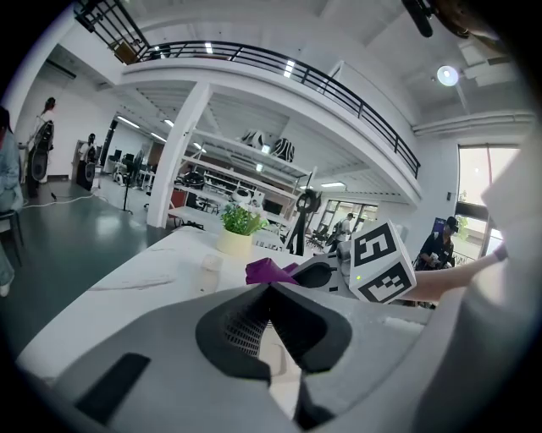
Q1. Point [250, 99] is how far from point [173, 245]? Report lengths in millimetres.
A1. 2209

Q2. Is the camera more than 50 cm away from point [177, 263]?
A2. No

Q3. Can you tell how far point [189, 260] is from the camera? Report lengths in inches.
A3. 11.9

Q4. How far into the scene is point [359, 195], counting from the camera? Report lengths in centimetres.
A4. 394.3

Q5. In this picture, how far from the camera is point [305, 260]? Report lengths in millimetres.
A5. 610

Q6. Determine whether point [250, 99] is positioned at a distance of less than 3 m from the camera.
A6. Yes

